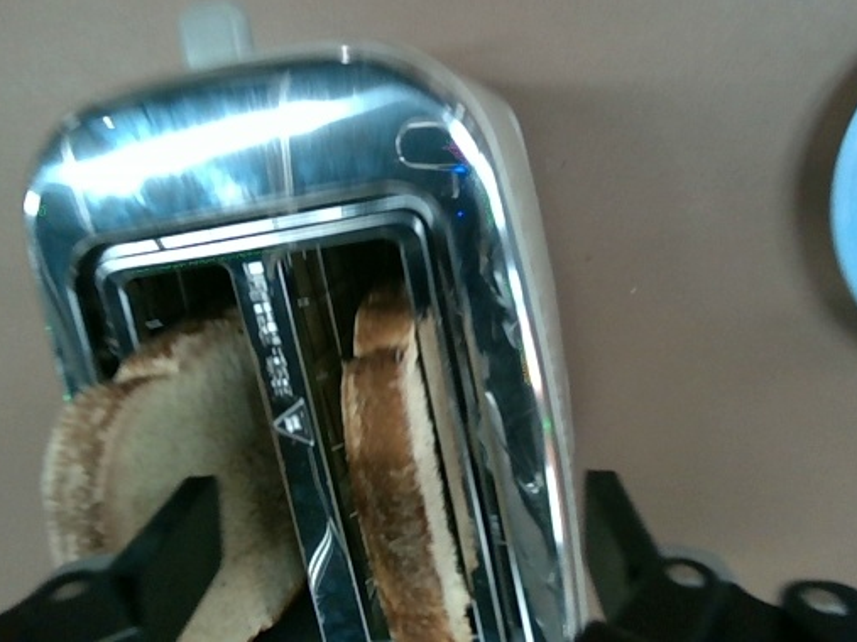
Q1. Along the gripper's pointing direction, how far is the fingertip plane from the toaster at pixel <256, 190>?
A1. Around 1.0in to go.

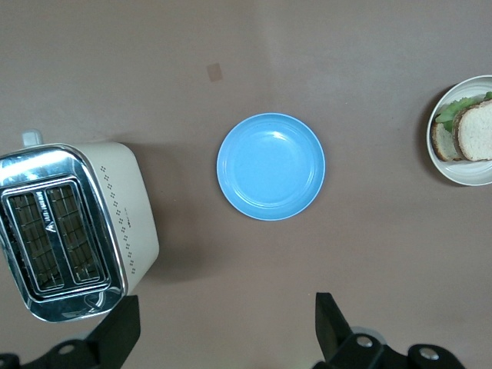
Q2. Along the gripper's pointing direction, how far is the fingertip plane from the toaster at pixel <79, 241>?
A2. Around 10.3in to go.

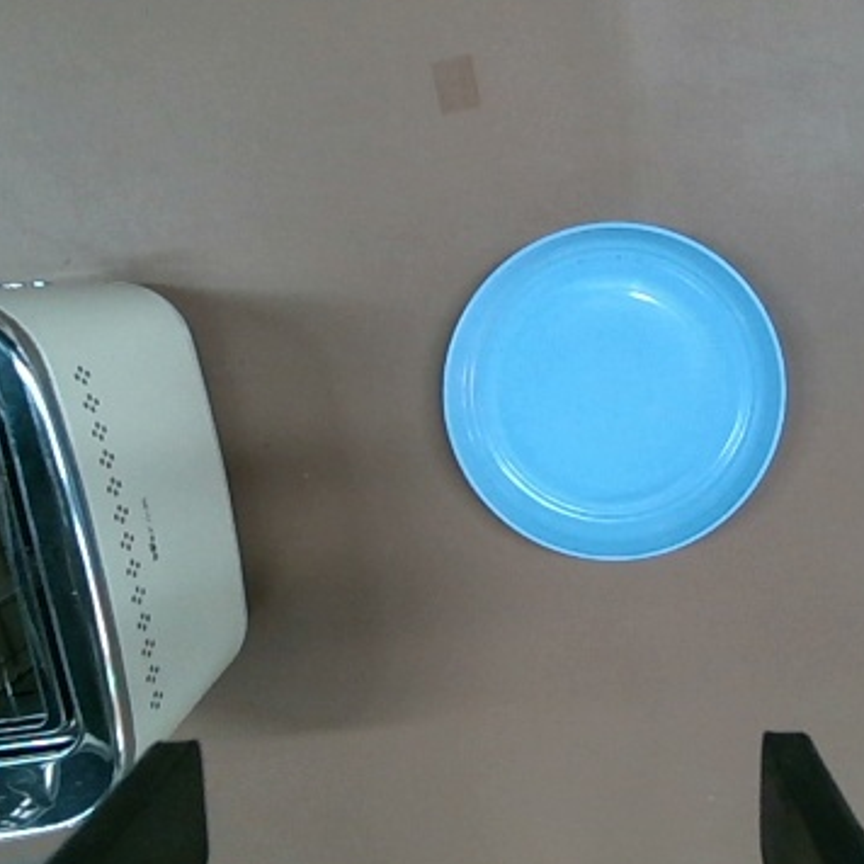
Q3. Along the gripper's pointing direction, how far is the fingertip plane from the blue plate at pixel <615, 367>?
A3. Around 15.7in to go.

